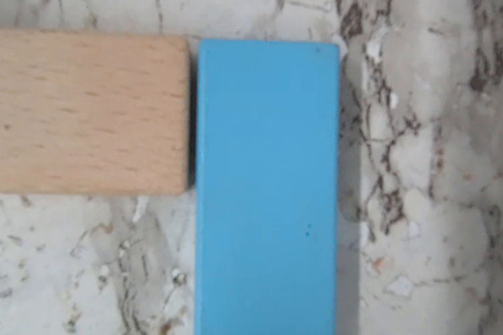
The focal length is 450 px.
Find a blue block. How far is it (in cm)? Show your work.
Position in the image: (266, 84)
Endpoints: (197, 196), (336, 198)
Span in pixels = √((336 - 197)² + (198 - 196)²) = 139 px
Physical span ≈ 2.7 cm
Distance = focal length · physical span / span in pixels = 450 · 2.7 / 139 = 8.7 cm
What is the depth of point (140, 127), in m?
0.09
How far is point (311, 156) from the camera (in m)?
0.09
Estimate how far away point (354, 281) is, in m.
0.10
